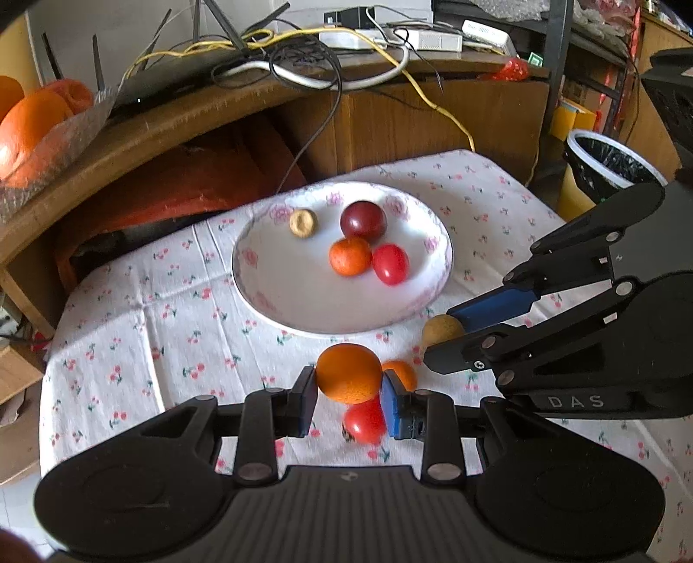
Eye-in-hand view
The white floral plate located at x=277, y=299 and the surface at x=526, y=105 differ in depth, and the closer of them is the white floral plate located at x=277, y=299.
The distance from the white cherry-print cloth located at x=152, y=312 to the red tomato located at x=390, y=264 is 21.8 centimetres.
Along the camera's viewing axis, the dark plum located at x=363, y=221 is 27.1 centimetres out.
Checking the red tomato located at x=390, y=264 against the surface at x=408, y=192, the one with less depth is the red tomato located at x=390, y=264.
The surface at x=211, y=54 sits 30.4 centimetres from the camera.
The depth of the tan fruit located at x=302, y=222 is 29.2 centimetres.
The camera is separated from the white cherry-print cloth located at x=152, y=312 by 25.9 centimetres.
